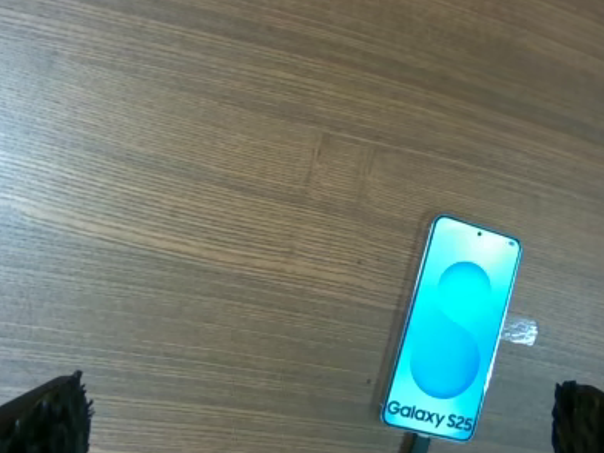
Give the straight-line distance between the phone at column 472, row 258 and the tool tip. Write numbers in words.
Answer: Twenty-seven centimetres.
